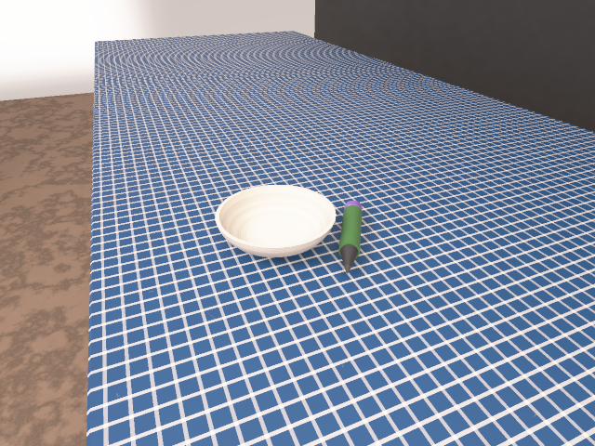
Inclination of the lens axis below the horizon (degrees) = 33°
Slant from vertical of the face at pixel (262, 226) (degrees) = 90°
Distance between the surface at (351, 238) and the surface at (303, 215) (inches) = 2 inches
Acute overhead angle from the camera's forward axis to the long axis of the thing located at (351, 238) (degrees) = 9°
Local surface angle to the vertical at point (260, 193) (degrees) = 22°
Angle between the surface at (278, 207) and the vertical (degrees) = 50°
